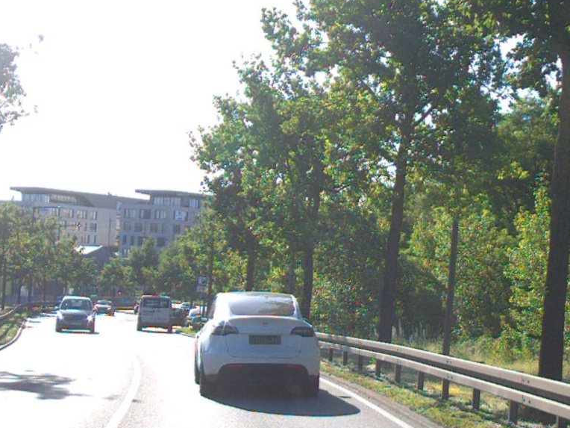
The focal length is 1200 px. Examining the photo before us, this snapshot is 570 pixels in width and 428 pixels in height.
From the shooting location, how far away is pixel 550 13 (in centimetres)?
1456

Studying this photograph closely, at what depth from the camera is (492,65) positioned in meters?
25.8

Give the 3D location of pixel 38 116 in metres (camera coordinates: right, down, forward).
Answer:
(-7.74, -2.92, 38.67)

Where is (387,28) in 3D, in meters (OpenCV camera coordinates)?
(2.14, -3.67, 25.17)

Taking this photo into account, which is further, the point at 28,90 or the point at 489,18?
the point at 28,90

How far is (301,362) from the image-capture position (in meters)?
18.2

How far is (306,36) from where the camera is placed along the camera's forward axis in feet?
88.2

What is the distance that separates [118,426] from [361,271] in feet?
137

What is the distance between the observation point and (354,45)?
26955mm

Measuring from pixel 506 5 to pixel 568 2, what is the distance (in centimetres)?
103

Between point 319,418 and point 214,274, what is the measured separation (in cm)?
5973

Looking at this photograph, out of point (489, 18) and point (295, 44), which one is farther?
point (295, 44)

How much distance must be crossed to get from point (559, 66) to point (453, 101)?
9719mm

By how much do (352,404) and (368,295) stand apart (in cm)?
3632

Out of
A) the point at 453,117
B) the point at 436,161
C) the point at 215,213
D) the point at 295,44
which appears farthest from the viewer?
the point at 215,213

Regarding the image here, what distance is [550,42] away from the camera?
1452cm

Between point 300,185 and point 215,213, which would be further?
point 215,213

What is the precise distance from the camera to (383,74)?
26.3 m

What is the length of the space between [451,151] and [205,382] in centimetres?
688

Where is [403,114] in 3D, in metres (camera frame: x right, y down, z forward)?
(2.44, -1.93, 24.67)

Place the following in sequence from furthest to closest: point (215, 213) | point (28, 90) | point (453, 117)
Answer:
point (215, 213) → point (28, 90) → point (453, 117)

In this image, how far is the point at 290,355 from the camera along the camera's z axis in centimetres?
1818

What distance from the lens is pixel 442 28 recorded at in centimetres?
2515
